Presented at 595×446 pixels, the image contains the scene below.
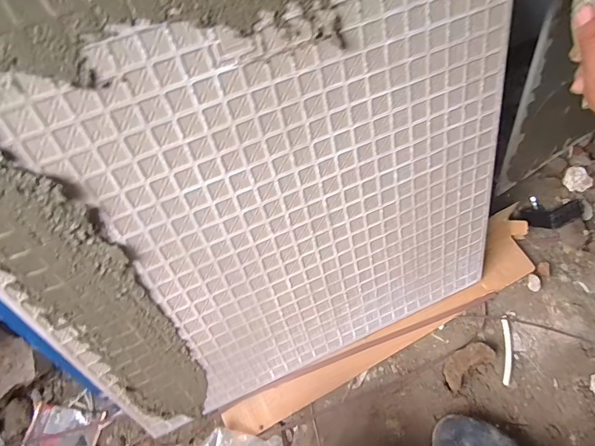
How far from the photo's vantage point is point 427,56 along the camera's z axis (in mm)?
395

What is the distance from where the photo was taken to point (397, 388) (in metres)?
0.584

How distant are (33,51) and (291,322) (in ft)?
1.395

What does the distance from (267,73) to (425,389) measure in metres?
0.514

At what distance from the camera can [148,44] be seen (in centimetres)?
30.2

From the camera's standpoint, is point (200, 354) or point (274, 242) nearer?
point (274, 242)

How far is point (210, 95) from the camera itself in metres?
0.340

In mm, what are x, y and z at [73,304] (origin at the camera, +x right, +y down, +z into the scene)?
(-242, 88, 401)

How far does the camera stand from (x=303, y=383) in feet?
1.979

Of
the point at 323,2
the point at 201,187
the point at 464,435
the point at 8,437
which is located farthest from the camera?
the point at 8,437

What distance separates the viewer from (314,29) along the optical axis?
0.339 meters

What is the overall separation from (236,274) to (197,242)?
70mm

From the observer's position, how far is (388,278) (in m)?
0.568

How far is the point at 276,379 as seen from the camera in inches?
23.52

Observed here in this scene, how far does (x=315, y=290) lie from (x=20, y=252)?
13.46 inches

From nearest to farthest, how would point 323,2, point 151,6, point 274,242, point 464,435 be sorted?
point 151,6 → point 323,2 → point 274,242 → point 464,435

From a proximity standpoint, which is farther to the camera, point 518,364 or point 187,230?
point 518,364

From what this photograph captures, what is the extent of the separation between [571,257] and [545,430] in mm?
329

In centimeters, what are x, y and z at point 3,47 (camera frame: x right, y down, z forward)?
(-21.5, -12.8, 27.1)

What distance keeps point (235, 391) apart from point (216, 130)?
41.5 centimetres

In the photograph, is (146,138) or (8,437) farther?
(8,437)

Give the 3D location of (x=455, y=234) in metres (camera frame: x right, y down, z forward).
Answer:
(0.242, 0.018, 0.568)

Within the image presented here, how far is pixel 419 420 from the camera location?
0.547m
